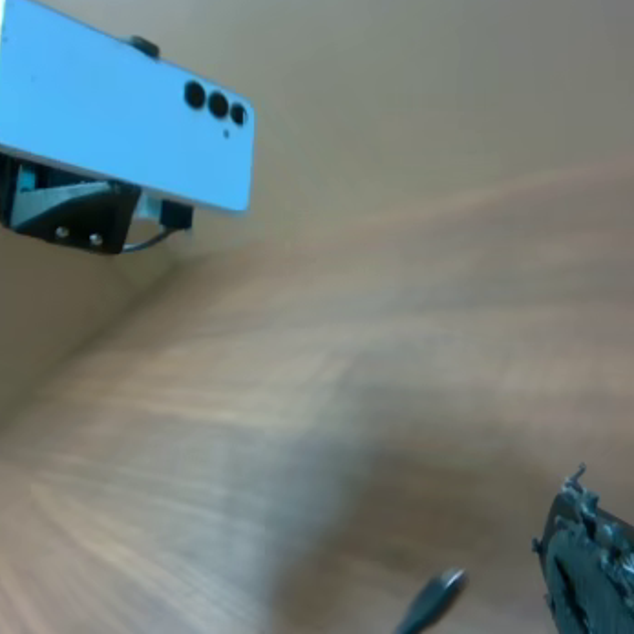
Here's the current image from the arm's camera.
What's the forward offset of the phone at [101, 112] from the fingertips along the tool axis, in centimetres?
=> Still 22.0 centimetres.
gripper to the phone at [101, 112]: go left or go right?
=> That's left.
